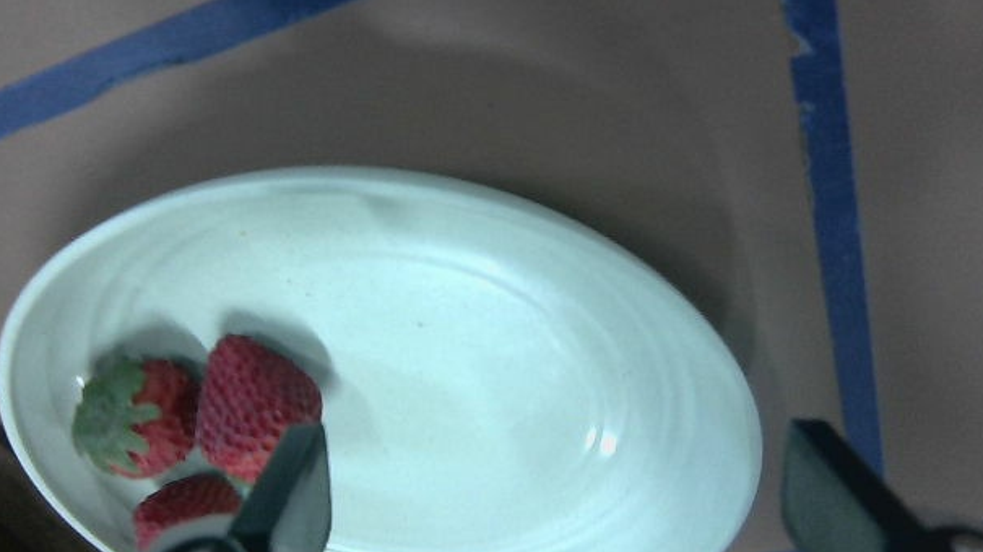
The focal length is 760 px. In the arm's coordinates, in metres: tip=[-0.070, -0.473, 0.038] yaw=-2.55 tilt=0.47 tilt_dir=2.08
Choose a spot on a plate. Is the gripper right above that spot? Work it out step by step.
Plate: at (543, 434)
Where the gripper would land: (554, 316)
Error right in the picture ≈ -0.003 m
Error up in the picture ≈ -0.051 m
Picture right, in the arm's axes = (cos(yaw), sin(yaw)) = (cos(-2.55), sin(-2.55)) = (-0.830, -0.558)
Picture up, in the arm's axes = (-sin(yaw), cos(yaw)) = (0.558, -0.830)
Move = error right · picture right + error up · picture up = -0.003 · (-0.830, -0.558) + (-0.051) · (0.558, -0.830) = (-0.026, 0.044) m
Goal = tip + move = (-0.070, -0.473) + (-0.026, 0.044) = (-0.096, -0.429) m
Distance to move = √((-0.026)² + 0.044²) = 0.051 m
Lined up (within 0.02 m)? 0.051 ≥ 0.02, so no
